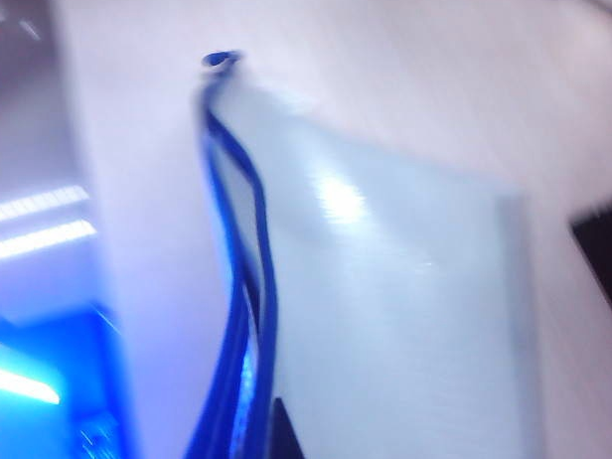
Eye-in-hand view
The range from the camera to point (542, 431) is 280 millimeters.
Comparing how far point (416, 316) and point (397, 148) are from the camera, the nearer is point (416, 316).
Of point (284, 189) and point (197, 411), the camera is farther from point (284, 189).
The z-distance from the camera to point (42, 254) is 302 millimeters.
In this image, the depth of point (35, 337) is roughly 282 millimeters.
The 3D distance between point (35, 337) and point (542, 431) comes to 320 millimeters.
